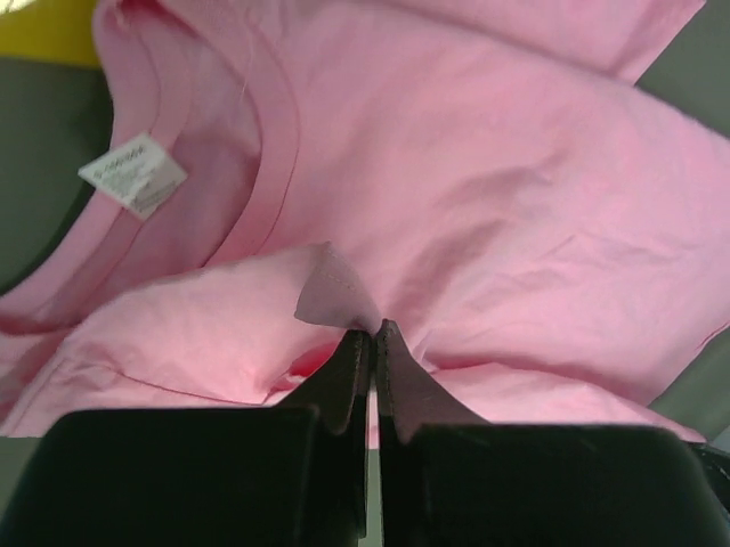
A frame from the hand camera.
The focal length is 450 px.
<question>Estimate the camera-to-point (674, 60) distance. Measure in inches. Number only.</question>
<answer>11.2</answer>
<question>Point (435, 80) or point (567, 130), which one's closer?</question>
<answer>point (435, 80)</answer>
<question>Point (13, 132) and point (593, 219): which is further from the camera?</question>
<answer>point (593, 219)</answer>
